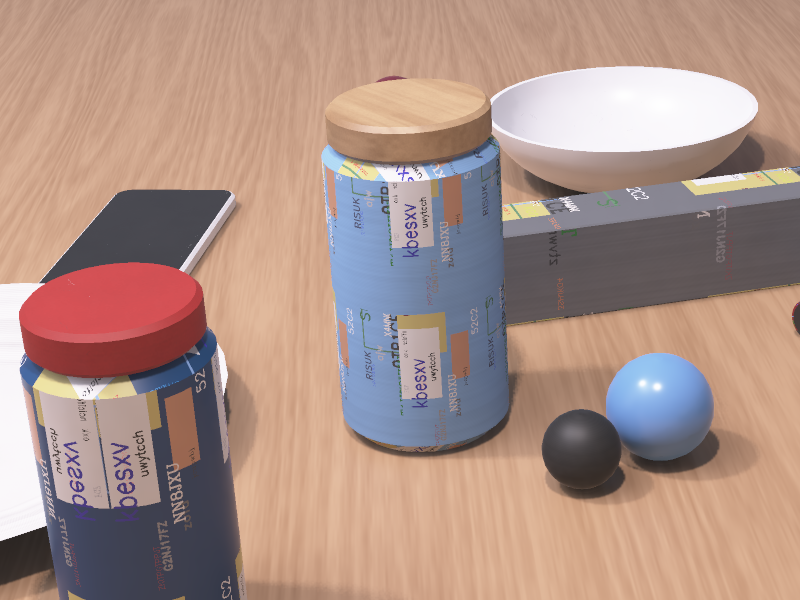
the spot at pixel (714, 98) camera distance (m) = 0.975
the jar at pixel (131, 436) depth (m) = 0.508
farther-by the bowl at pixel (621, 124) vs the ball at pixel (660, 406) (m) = 0.366
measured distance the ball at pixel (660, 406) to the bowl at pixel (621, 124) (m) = 0.396
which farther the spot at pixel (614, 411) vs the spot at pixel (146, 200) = spot at pixel (146, 200)
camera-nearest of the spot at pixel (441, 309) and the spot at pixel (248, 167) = spot at pixel (441, 309)
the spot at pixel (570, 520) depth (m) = 0.623
